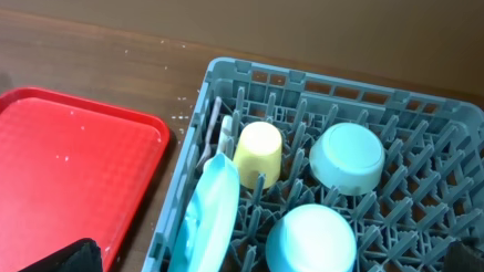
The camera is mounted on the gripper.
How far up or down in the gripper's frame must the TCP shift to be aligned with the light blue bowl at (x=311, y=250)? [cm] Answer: Down by 23.9 cm.
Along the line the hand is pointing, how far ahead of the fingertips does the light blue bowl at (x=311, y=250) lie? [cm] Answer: Approximately 25.3 cm.
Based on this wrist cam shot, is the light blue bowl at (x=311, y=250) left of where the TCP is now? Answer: No.
